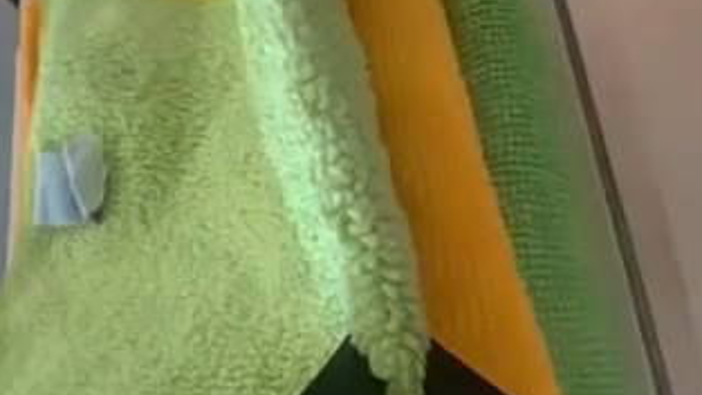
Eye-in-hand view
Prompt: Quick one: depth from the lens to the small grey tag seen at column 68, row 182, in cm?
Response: From the viewpoint of this photo, the small grey tag seen at column 68, row 182 is 23.3 cm away.

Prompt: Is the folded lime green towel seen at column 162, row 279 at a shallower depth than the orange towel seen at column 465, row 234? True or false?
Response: False

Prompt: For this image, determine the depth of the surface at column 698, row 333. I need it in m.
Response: The estimated depth of the surface at column 698, row 333 from the camera is 0.190 m.

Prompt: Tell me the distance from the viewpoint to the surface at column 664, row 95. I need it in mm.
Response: In this image, the depth of the surface at column 664, row 95 is roughly 212 mm.

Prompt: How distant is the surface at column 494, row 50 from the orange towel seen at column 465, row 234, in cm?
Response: The vector from the orange towel seen at column 465, row 234 to the surface at column 494, row 50 has a length of 7.3 cm.

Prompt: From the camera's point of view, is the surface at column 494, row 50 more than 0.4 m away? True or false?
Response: False

